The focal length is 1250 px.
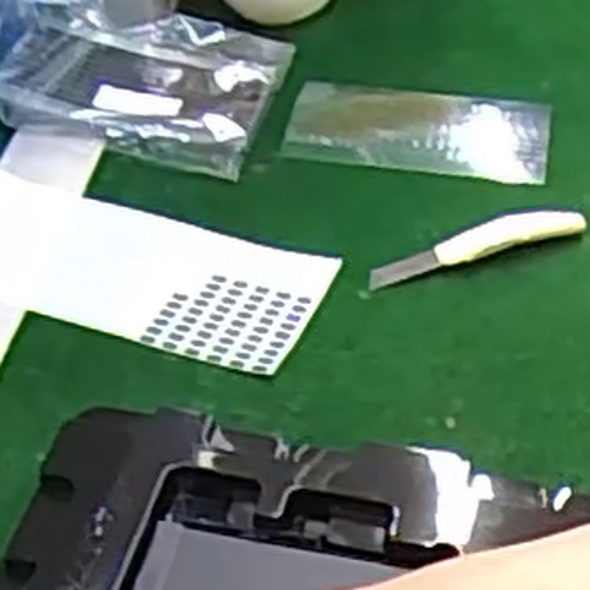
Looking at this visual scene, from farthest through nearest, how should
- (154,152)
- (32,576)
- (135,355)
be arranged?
1. (154,152)
2. (135,355)
3. (32,576)

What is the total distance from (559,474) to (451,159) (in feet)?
0.556

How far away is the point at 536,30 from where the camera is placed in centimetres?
59.9

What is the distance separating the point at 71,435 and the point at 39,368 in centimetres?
7.9

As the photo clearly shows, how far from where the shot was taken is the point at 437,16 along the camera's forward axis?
60.0 centimetres

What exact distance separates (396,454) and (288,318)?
0.109 metres

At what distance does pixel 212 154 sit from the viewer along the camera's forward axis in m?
0.510

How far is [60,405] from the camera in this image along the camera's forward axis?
16.19 inches

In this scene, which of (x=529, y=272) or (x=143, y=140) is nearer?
(x=529, y=272)

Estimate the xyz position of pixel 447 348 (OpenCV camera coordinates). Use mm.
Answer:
(53, 19, 432)

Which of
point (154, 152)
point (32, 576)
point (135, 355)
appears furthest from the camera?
point (154, 152)

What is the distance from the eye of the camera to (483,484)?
0.338m

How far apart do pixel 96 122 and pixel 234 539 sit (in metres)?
0.235

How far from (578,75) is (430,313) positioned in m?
0.178

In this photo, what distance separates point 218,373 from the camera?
1.386 ft

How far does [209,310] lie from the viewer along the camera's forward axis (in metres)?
0.447

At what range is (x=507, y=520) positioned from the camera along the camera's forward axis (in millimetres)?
331

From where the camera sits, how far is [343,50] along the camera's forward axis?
1.918 ft

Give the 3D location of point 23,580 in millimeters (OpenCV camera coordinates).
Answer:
(-70, 74, 320)

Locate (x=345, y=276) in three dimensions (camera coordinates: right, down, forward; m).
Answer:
(0.018, -0.007, 0.453)

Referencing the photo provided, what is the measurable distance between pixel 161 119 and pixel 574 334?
0.194 meters

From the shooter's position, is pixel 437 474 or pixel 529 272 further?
pixel 529 272

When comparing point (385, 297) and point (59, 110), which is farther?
point (59, 110)
